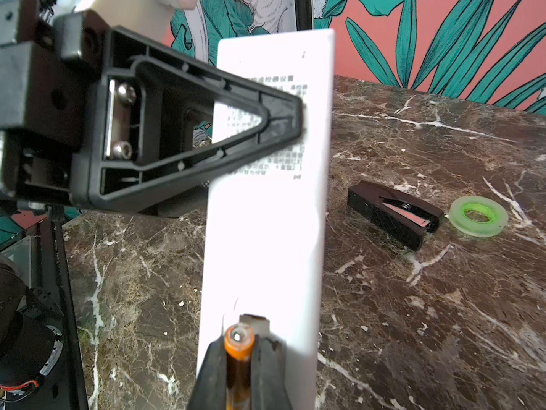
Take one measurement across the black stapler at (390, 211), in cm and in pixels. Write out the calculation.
Real size ≈ 5.0 cm
Endpoints: (380, 227), (404, 192)
Apparent size = sqrt((404 - 380)^2 + (227 - 192)^2) = 42 px
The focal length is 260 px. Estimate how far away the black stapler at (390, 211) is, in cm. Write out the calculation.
Distance from the camera = focal length * real size / apparent size = 260 * 5.0 / 42 = 31.0 cm
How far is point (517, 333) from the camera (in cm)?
22.6
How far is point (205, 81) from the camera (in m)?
0.099
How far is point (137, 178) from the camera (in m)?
0.098
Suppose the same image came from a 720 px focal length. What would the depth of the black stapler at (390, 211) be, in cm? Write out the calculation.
Distance from the camera = focal length * real size / apparent size = 720 * 5.0 / 42 = 85.7 cm
